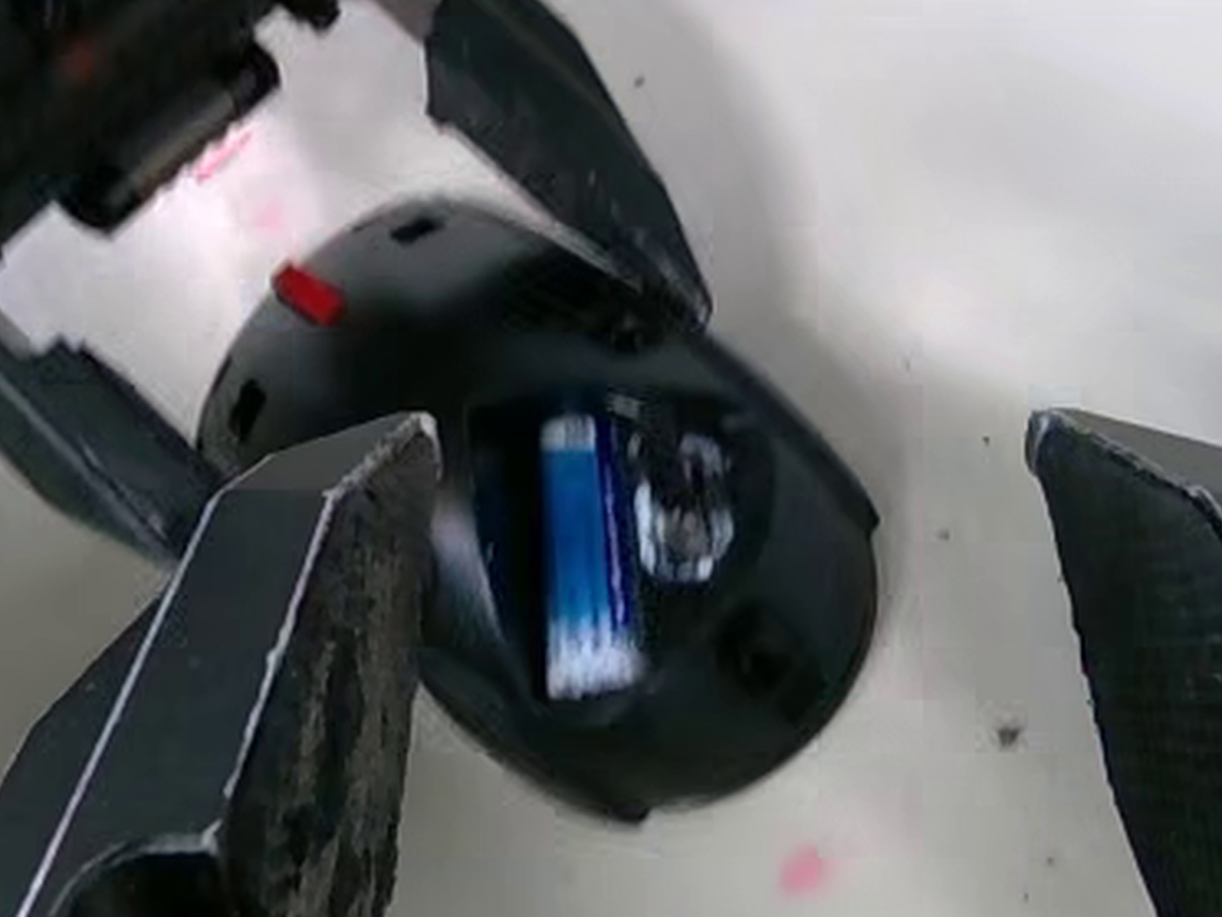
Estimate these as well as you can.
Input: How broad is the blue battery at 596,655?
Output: 10mm
